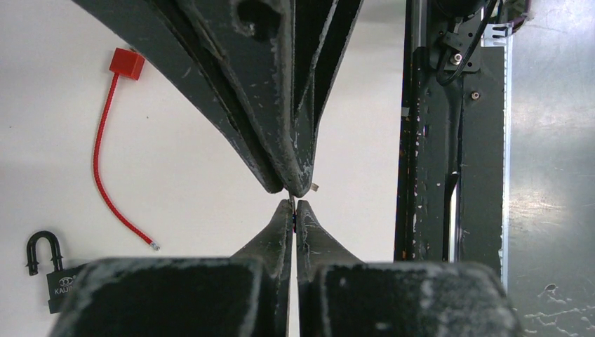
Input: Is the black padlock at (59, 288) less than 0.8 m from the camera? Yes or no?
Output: Yes
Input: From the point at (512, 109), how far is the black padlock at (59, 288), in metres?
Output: About 0.619 m
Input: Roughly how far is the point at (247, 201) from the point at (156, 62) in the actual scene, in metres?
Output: About 0.331 m
